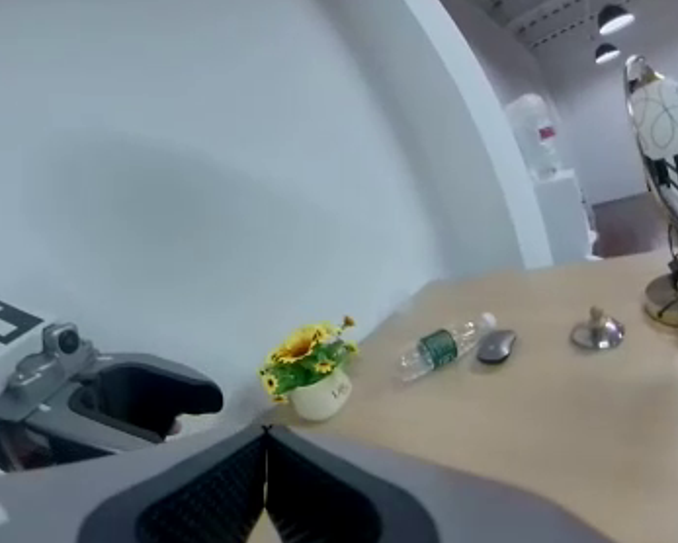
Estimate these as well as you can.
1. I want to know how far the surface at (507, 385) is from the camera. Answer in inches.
17.8 in
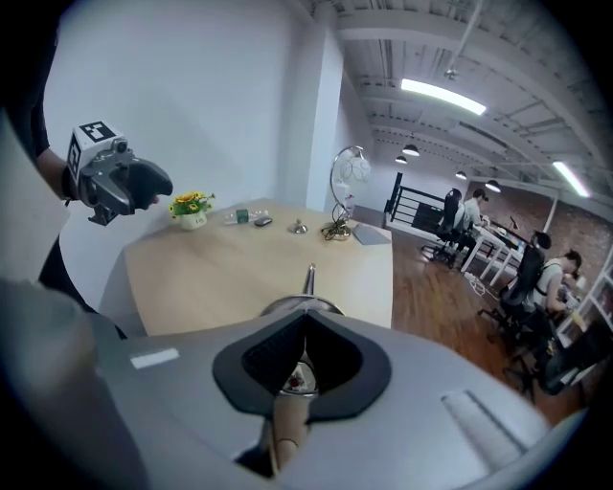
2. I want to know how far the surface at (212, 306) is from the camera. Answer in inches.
11.3 in
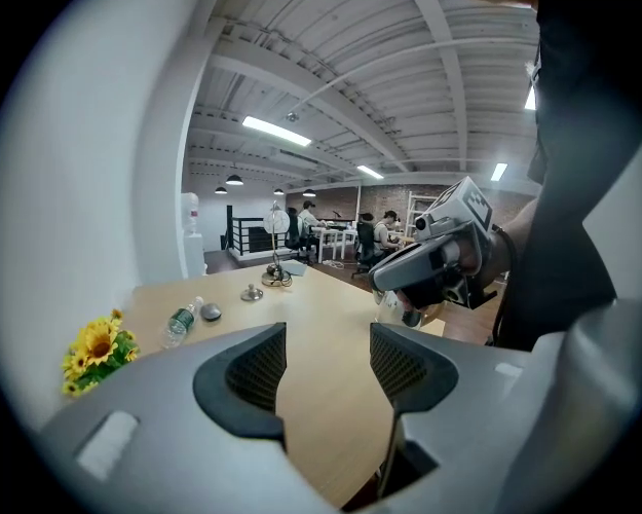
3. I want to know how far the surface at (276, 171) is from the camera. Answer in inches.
189.8 in
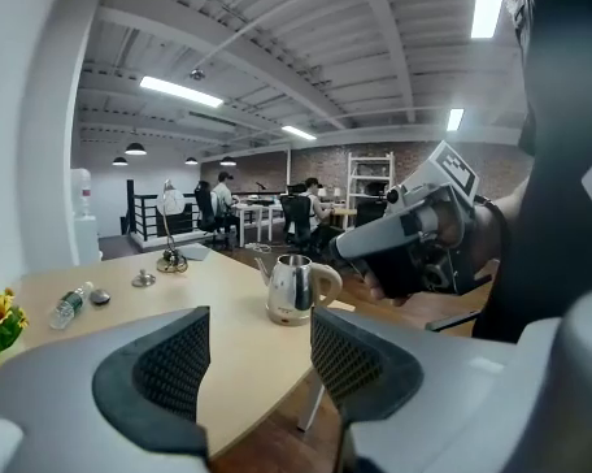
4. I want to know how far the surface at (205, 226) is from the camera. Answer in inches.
112.7 in
